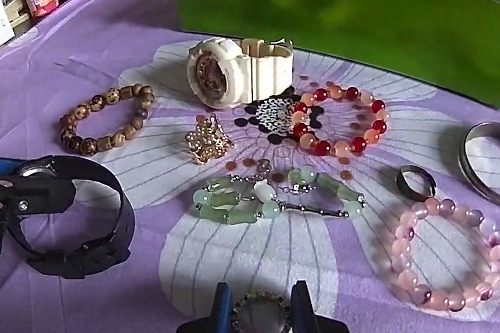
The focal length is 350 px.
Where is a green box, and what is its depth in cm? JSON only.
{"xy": [440, 15], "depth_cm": 17.5}
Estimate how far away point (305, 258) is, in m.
0.14
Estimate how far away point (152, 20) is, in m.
0.31
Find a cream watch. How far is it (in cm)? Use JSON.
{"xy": [229, 72], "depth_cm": 17.8}
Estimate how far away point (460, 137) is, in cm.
18.3
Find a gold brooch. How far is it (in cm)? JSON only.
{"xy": [207, 141], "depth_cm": 17.7}
